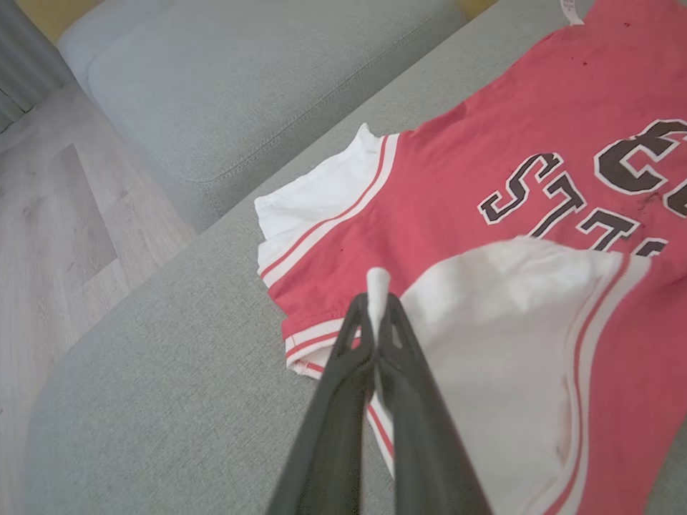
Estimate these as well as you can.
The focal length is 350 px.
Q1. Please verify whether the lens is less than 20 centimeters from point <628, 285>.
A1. yes

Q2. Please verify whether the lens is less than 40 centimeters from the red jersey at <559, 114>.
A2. yes

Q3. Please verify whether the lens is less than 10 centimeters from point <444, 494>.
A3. yes

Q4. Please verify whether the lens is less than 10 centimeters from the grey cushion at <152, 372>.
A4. no

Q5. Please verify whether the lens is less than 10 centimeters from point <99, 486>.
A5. no

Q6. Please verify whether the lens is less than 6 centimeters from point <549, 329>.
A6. no

